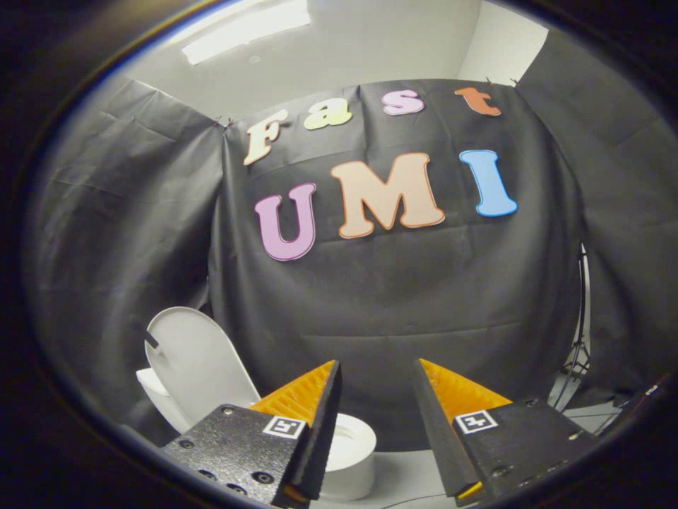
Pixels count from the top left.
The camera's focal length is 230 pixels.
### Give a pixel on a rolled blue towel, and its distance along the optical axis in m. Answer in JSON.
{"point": null, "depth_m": null}

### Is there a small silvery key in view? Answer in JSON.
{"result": false}

